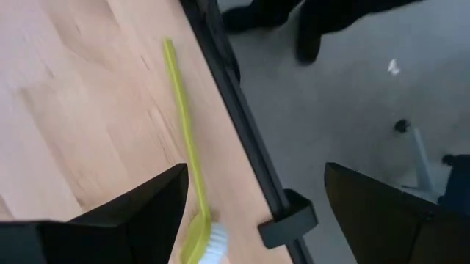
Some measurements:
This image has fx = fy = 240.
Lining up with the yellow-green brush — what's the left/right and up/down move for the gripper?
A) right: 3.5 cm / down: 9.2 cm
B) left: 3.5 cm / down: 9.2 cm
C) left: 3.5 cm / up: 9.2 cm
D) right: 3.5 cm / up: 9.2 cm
B
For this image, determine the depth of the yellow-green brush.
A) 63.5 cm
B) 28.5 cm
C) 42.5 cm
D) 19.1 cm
D
